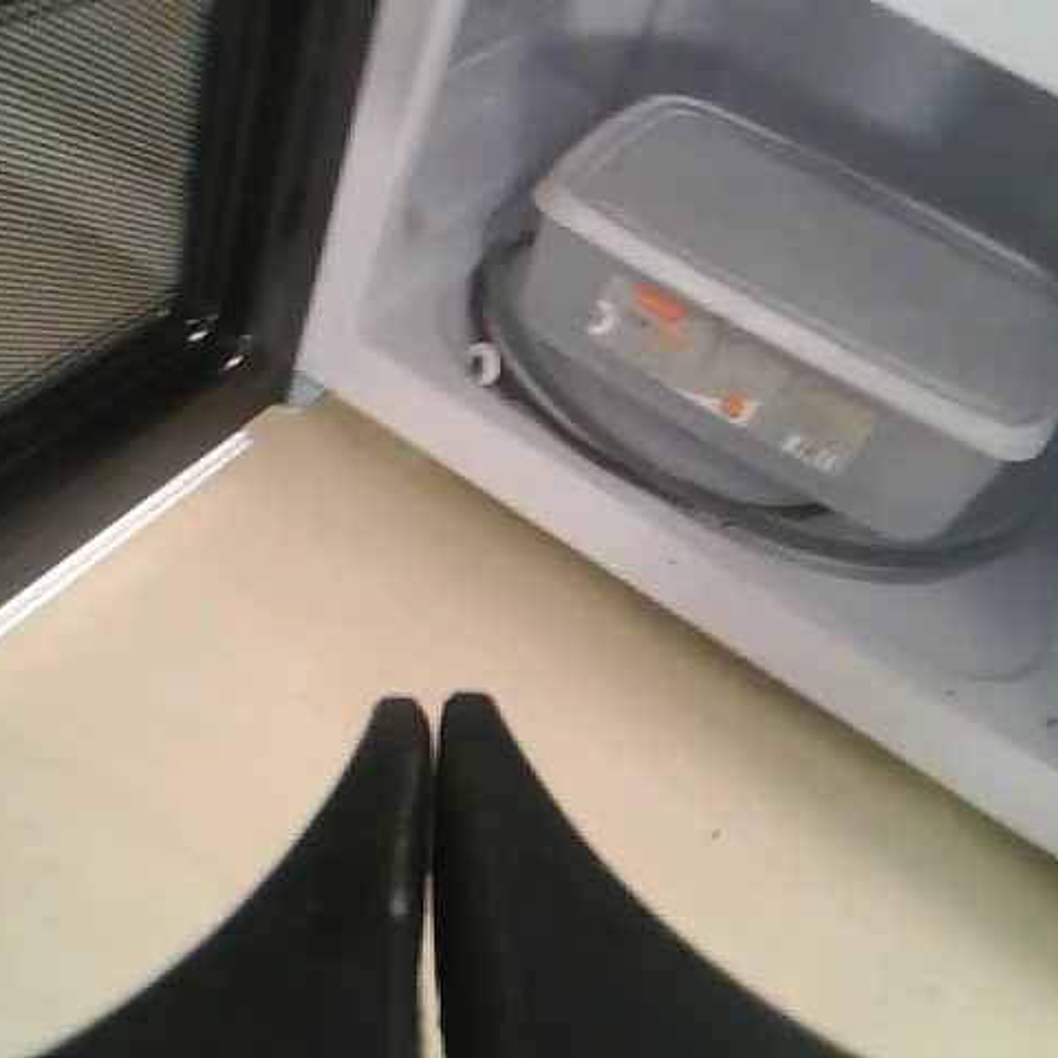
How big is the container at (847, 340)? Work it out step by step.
Physical span: about 18.1 cm
Edge pixels: (544, 180), (1043, 444)
Span in the image = sqrt((1043 - 544)^2 + (444 - 180)^2) = 565 px
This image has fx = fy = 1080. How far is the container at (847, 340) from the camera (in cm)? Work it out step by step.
Depth = focal length * physical span / span in the image = 1080 * 18.1 / 565 = 34.6 cm
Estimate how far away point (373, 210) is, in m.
0.360
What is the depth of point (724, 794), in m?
0.365
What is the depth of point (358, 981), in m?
0.066
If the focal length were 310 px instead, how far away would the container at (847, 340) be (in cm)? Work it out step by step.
Depth = focal length * physical span / span in the image = 310 * 18.1 / 565 = 9.9 cm
